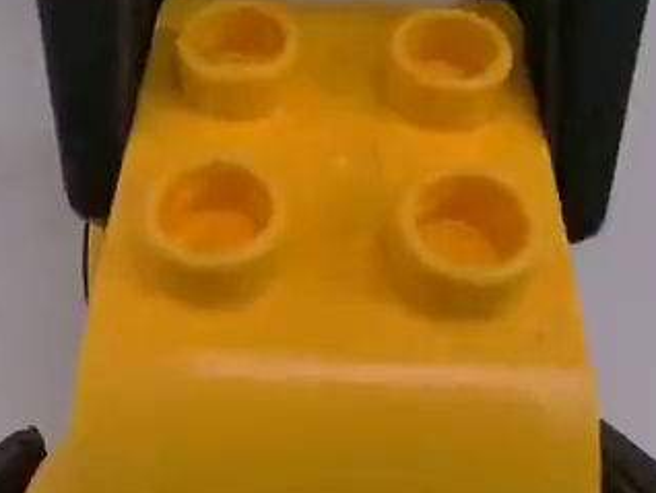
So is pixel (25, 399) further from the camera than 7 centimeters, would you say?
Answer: yep
